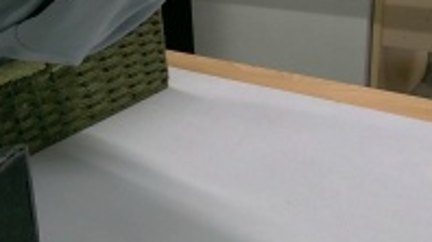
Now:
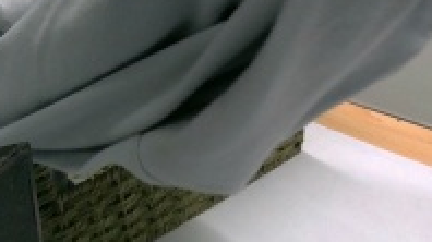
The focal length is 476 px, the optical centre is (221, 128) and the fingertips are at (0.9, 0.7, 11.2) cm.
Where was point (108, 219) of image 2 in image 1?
[6, 123]
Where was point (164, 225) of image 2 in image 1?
[55, 134]
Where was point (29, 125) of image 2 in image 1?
out of view
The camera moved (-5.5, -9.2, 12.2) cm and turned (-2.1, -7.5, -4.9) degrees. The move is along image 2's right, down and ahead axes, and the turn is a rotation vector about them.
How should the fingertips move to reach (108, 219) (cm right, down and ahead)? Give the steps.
In image 1: (6, 123)
Lens distortion: small
Corrected for the turn = (6, 123) rotated by (2.1, 7.5, 4.9) degrees = (79, 91)
Shift in y = 91 - 219 = -128 px
Pixels from centre = 91 - 128 = -37 px
Depth = (focal length × move down - pixels from centre × move ahead) / shift = (476 × (-9.2) - (-37) × 12.2) / (-128) = (-4379.2 - (-451.4)) / (-128) = -3927.8 / (-128) = 30.7 cm
Right of the camera = (x - centre x) × depth / focal length = (108 - 221) × 30.7 / 476 = -7.3 cm
Down from the camera = (y - centre y) × depth / focal length = (219 - 128) × 30.7 / 476 = 5.9 cm
Offset = (right, down, depth) - fingertips = (-7.3, 5.9, 30.7) - (0.9, 0.7, 11.2) = (-8.2, 5.2, 19.5) cm
Is that point where the fingertips would close? no
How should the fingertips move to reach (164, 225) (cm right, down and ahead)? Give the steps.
In image 1: (55, 134)
Lens distortion: small
Corrected for the turn = (55, 134) rotated by (2.1, 7.5, 4.9) degrees = (123, 106)
Shift in y = 106 - 225 = -119 px
Pixels from centre = 106 - 128 = -22 px
Depth = (focal length × move down - pixels from centre × move ahead) / shift = (476 × (-9.2) - (-22) × 12.2) / (-119) = (-4379.2 - (-268.4)) / (-119) = -4110.8 / (-119) = 34.5 cm
Right of the camera = (x - centre x) × depth / focal length = (164 - 221) × 34.5 / 476 = -4.1 cm
Down from the camera = (y - centre y) × depth / focal length = (225 - 128) × 34.5 / 476 = 7.0 cm
Offset = (right, down, depth) - fingertips = (-4.1, 7.0, 34.5) - (0.9, 0.7, 11.2) = (-5.0, 6.3, 23.3) cm
Is that point where the fingertips would close? no
